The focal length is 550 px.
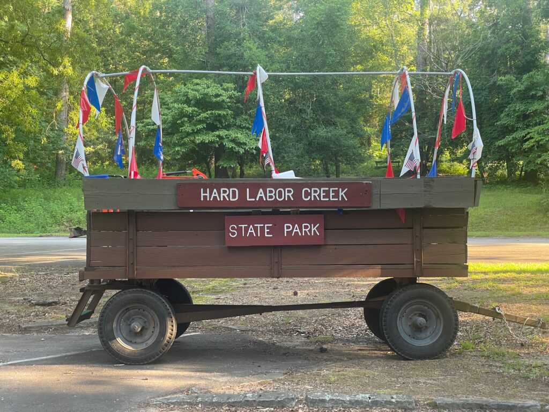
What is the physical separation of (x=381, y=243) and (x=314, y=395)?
5.63 feet

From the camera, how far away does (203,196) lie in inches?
196

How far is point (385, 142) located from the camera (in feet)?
22.7

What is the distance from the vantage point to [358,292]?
357 inches

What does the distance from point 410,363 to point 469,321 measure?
2.16 metres

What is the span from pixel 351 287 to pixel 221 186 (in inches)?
204

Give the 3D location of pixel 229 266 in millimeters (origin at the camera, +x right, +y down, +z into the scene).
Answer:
(-426, 567, 5199)

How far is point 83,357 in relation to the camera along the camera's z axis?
5.66 m

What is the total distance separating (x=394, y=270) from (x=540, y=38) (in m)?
34.0

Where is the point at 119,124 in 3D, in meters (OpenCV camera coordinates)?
(-1.82, -0.96, 6.47)

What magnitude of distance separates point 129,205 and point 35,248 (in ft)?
45.7

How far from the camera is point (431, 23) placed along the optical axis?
34625 mm

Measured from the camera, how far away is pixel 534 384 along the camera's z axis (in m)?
4.46

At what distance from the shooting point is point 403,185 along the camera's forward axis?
5.01m

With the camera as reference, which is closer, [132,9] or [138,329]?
[138,329]

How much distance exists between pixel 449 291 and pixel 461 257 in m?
3.86

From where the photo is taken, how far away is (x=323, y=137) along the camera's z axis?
1128 inches

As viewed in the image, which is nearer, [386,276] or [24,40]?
[386,276]

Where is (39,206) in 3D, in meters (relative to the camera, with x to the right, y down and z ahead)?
(-12.03, 0.01, 28.30)

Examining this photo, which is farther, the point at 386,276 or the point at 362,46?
the point at 362,46

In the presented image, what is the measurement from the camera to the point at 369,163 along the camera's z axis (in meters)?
36.7

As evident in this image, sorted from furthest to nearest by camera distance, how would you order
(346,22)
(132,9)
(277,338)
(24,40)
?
(132,9) > (346,22) > (24,40) > (277,338)

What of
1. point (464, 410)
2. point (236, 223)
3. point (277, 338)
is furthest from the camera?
point (277, 338)
